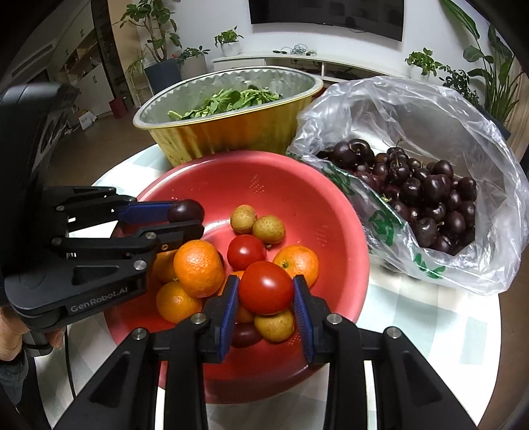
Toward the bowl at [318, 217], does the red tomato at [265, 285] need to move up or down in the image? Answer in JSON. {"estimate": "up"}
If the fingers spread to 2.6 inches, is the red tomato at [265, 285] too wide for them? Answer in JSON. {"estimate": false}
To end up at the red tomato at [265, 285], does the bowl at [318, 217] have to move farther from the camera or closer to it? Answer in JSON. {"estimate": "closer"}
